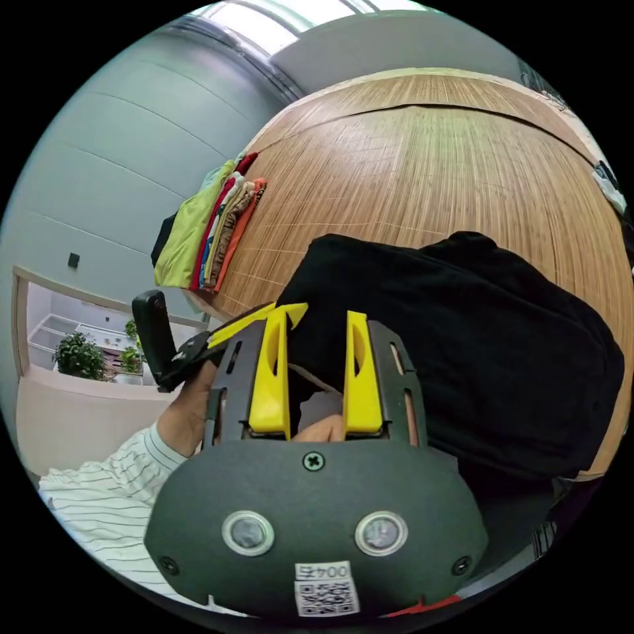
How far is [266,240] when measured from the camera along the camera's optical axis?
427 mm

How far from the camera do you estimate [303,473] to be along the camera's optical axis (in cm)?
4.1

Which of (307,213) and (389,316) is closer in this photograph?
(389,316)

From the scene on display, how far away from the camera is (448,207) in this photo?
20.9 cm

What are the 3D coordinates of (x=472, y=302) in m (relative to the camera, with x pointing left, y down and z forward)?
(-0.170, -0.020, 0.160)

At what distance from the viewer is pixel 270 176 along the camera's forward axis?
0.53 metres

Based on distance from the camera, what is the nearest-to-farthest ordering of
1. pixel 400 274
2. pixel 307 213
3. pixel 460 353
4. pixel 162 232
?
pixel 460 353
pixel 400 274
pixel 307 213
pixel 162 232

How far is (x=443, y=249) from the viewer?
0.19 m

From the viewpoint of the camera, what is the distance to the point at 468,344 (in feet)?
0.52

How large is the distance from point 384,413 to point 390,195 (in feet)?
1.12

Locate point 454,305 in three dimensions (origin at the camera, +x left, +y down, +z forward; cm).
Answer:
(-15.2, -1.8, 17.2)

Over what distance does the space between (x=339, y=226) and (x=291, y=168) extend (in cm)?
37.2

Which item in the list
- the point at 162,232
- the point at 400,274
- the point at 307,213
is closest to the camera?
the point at 400,274

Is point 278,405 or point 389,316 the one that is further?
point 389,316

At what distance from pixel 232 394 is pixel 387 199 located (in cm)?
35.3

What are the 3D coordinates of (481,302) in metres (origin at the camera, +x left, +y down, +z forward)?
(-0.179, -0.021, 0.155)

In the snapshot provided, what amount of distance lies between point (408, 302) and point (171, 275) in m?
0.64

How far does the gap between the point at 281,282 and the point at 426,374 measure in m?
0.30

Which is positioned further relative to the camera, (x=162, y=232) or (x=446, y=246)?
(x=162, y=232)

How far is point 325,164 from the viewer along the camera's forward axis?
384mm

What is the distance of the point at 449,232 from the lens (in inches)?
8.13

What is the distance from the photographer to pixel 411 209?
0.799ft

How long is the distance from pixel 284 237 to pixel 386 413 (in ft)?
1.35
